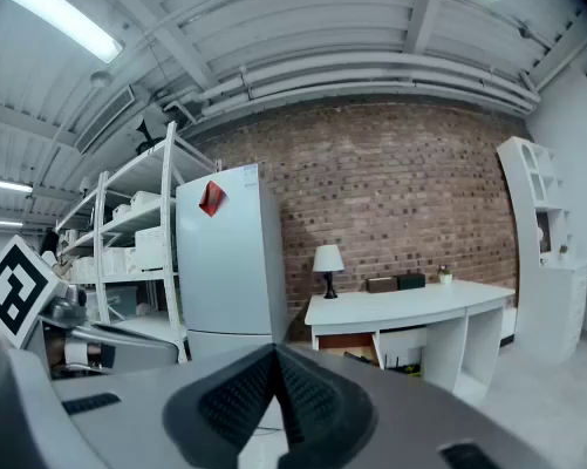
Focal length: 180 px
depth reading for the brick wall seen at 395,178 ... 1.35 m
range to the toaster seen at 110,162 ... toaster not visible
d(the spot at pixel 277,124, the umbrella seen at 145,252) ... not in view
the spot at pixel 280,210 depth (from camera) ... 1.44 m
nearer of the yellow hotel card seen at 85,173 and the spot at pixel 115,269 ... not in frame
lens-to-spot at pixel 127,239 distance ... 1.41 m
